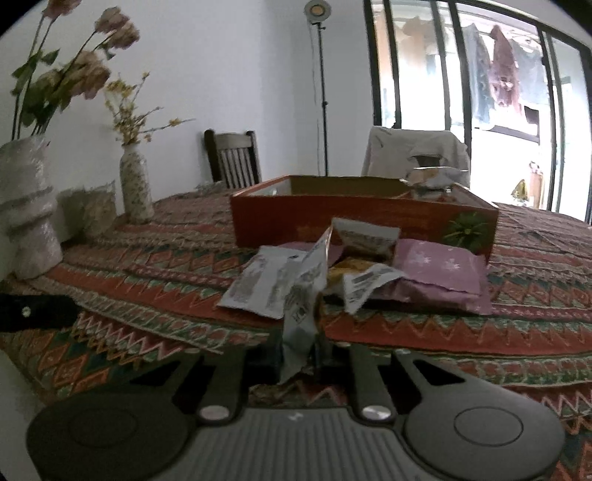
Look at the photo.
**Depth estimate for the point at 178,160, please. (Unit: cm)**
83.6

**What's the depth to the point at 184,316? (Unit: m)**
0.219

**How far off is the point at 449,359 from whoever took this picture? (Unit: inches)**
6.1

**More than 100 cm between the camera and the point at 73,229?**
no

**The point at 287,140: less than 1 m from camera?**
no

